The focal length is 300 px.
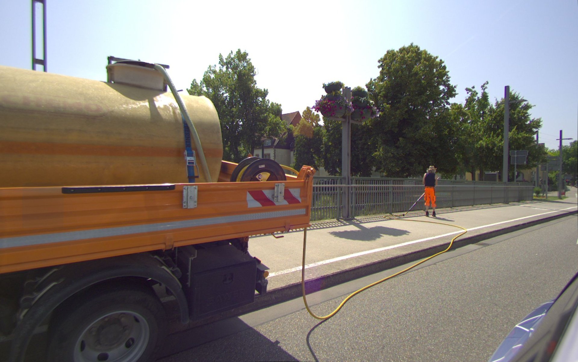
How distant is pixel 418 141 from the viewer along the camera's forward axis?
2931 cm

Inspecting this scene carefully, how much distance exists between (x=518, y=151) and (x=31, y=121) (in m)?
27.9

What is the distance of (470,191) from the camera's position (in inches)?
593

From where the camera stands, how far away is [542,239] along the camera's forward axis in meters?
7.61

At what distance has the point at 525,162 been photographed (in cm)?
2481

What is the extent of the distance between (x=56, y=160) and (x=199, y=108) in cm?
118

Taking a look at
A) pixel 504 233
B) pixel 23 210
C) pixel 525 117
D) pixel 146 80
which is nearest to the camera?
pixel 23 210

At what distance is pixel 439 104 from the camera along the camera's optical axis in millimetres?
28285

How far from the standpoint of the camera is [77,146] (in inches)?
80.7

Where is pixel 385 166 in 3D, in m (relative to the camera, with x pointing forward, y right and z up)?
(28.20, 9.46, 1.05)

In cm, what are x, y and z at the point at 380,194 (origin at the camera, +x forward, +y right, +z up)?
(1037, 331, -57)

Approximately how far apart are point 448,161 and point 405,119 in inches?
263

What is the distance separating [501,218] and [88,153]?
1240 cm

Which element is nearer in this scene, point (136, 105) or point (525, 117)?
point (136, 105)

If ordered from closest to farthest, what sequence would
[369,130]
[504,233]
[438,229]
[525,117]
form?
[438,229] → [504,233] → [525,117] → [369,130]

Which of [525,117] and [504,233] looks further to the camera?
[525,117]

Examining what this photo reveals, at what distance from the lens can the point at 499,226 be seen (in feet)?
29.1

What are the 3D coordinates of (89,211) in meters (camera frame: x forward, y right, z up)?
(1.79, -1.17, -0.19)

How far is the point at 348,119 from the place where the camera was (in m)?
9.23

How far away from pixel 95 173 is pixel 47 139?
1.16 ft

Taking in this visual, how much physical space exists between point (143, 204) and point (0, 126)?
93cm

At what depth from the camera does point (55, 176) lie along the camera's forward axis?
6.69ft

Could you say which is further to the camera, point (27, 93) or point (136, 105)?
point (136, 105)
